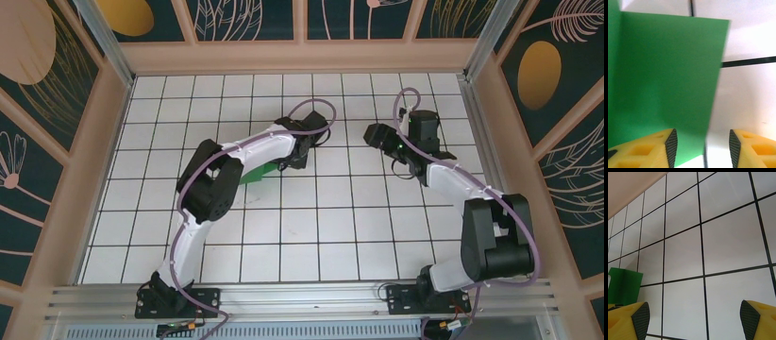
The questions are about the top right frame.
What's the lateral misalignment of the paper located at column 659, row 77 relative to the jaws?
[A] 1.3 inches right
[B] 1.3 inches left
[B] 1.3 inches left
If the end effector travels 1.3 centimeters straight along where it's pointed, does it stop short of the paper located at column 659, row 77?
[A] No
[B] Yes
[B] Yes
